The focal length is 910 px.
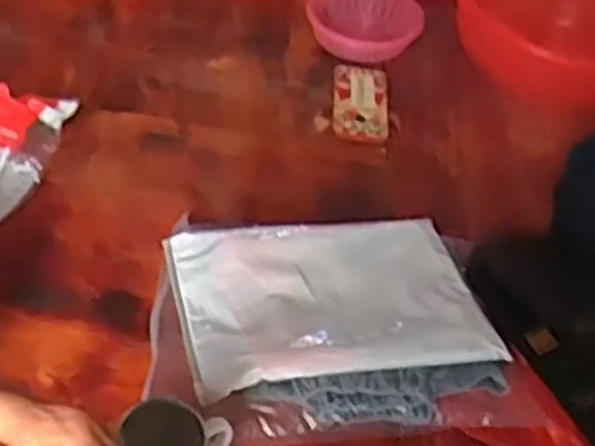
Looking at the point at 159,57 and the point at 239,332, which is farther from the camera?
the point at 159,57

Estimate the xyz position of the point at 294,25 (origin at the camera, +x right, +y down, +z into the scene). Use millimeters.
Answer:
(-5, -287, 1334)

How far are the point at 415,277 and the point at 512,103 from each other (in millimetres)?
410

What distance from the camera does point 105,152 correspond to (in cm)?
108.0

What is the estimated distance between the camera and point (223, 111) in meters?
1.206

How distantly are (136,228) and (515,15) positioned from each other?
31.62 inches

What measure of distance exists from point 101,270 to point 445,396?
38.1cm

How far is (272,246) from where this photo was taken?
0.988 metres

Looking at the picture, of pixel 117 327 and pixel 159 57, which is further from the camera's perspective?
pixel 159 57

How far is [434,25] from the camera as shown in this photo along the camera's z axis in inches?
53.63

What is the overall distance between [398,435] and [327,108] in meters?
0.516

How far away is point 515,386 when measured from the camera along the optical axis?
2.959 ft

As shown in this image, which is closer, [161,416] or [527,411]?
[161,416]

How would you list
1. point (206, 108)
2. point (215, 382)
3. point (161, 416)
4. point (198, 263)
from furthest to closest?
point (206, 108) → point (198, 263) → point (215, 382) → point (161, 416)

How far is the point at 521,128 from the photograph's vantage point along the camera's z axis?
123.2 cm

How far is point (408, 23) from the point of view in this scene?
1.305 metres

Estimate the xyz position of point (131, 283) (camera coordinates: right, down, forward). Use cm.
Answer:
(-17.9, 6.5, 96.6)

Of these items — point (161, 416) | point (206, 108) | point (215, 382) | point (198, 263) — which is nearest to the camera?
point (161, 416)

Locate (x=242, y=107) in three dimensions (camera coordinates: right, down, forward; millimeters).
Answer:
(-74, -152, 1200)

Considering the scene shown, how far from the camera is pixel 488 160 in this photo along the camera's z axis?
3.925 feet

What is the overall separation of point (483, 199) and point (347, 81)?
0.261 metres

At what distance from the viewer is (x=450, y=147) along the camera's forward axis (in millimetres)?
1201

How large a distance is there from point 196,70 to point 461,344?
0.558 metres
